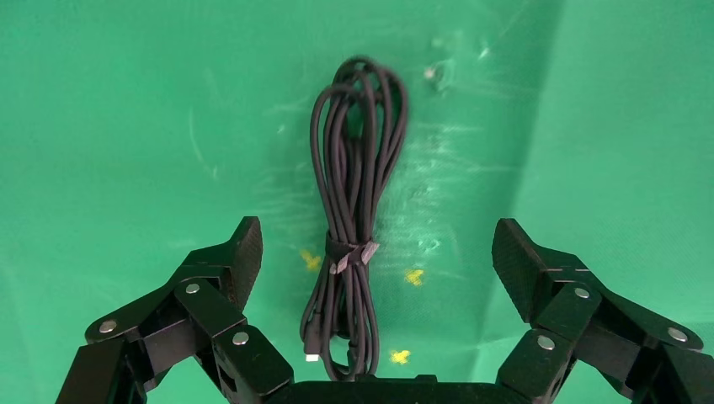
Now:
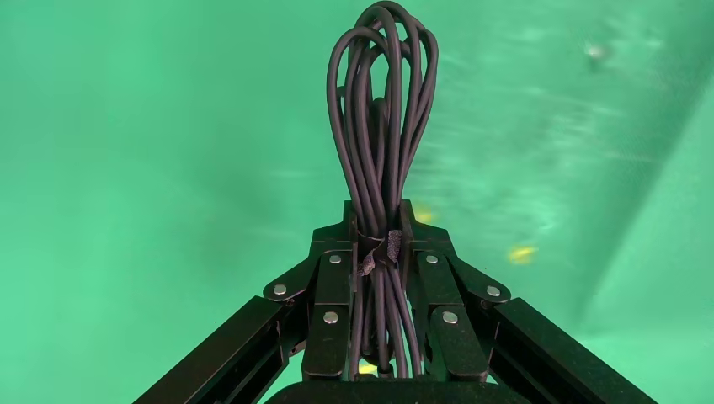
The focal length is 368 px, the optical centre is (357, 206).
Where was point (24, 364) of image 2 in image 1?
out of view
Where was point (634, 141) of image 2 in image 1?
[491, 153]
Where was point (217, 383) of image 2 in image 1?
on the gripper
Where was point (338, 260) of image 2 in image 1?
on the gripper
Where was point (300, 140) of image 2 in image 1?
[177, 211]
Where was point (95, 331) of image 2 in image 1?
out of view
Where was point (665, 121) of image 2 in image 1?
[515, 129]
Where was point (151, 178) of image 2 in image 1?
[45, 276]
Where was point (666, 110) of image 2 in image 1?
[513, 118]
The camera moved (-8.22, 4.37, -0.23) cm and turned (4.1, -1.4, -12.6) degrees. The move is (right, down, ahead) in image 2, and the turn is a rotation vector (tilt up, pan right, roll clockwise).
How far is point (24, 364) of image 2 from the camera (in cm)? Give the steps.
Match in image 1: out of view, so can't triangulate
Estimated depth ≈ 35.6 cm
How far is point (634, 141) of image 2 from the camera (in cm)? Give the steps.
Match in image 1: (491, 153)
Lens distortion: small
Corrected for the turn = (491, 153) rotated by (-4.1, 1.4, 12.6) degrees = (506, 211)
Shift in x = 506 - 634 = -128 px
Pixels from centre = 506 - 357 = 149 px
Depth = (focal length × move right - pixels from centre × move ahead) / shift = (368 × (-8.22) - 149 × (-0.23)) / (-128) = (-3024.96 - (-34.27)) / (-128) = -2990.69 / (-128) = 23.4 cm
